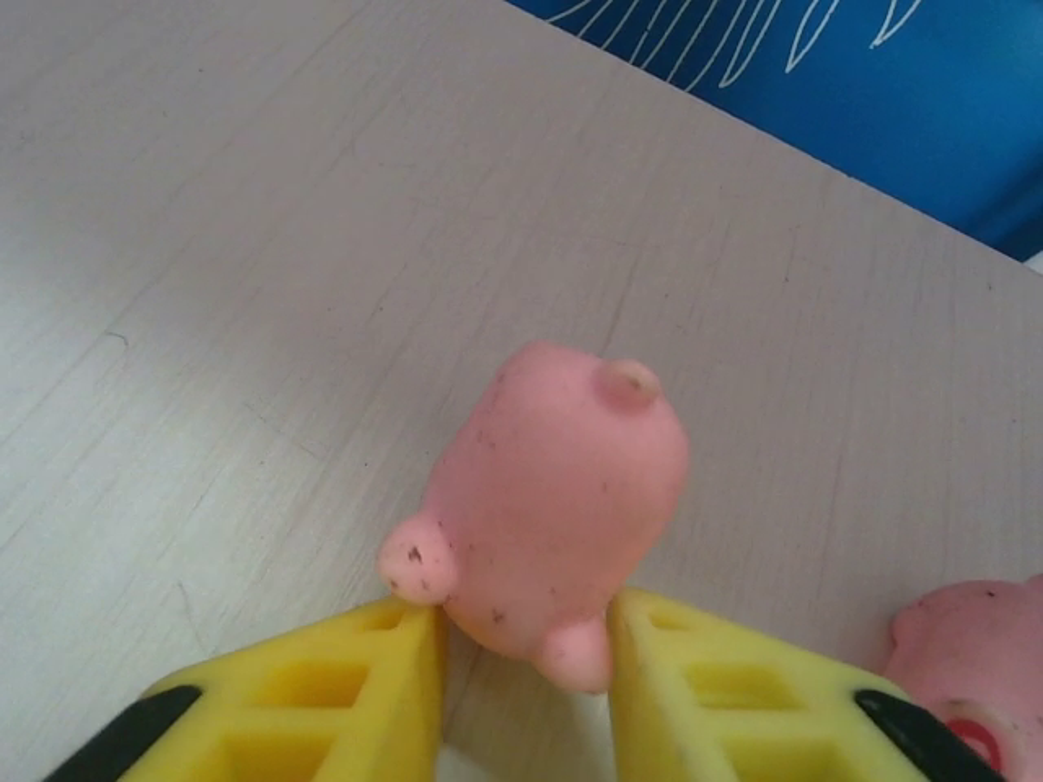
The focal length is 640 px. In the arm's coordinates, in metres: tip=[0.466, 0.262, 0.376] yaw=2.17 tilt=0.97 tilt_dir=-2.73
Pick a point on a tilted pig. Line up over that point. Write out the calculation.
Tilted pig: at (546, 497)
Where the gripper would land: (527, 619)
Error right in the image ≈ -0.005 m (measured parallel to the ground, though from here the point appears right of the landing spot)
Error up in the image ≈ 0.009 m
Image right, in the arm's axes = (cos(yaw), sin(yaw)) = (cos(2.17), sin(2.17)) = (-0.564, 0.826)
Image up, in the arm's axes = (-sin(yaw), cos(yaw)) = (-0.826, -0.564)
Move = error right * image right + error up * image up = -0.005 * (-0.564, 0.826) + 0.009 * (-0.826, -0.564) = (-0.005, -0.009) m
New position = tip + move = (0.466, 0.262) + (-0.005, -0.009) = (0.461, 0.253) m
Distance to move = sqrt((-0.005)^2 + (-0.009)^2) = 0.010 m
Lined up before the move (within 0.02 m)? 0.010 < 0.02, so yes
